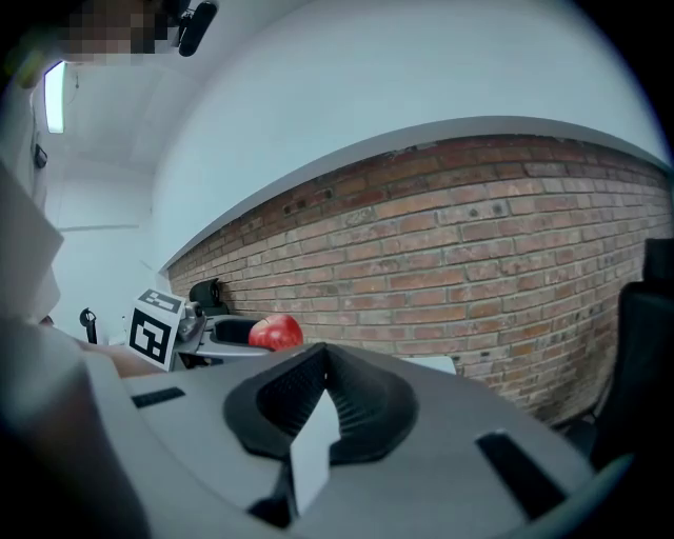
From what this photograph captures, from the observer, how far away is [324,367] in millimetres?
99

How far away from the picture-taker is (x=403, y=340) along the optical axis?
48.6 centimetres

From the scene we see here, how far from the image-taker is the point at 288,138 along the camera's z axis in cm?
41.6

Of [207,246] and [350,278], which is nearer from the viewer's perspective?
[350,278]

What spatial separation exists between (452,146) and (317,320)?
77.1 centimetres

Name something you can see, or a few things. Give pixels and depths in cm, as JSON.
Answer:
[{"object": "apple", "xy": [276, 333], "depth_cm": 20.0}]

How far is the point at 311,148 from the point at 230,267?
776 millimetres

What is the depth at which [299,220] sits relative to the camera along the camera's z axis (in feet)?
1.963

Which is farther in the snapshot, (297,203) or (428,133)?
(297,203)

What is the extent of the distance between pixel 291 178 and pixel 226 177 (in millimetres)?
355

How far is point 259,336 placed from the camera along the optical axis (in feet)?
0.639

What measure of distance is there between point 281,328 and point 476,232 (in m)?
0.542

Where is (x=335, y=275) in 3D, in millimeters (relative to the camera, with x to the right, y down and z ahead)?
(4, 24, 565)

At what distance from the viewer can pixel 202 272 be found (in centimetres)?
100.8

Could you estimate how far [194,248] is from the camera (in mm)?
1042

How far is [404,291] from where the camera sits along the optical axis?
471 millimetres

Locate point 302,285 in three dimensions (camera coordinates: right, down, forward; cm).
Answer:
(-12.7, 6.9, 62.9)
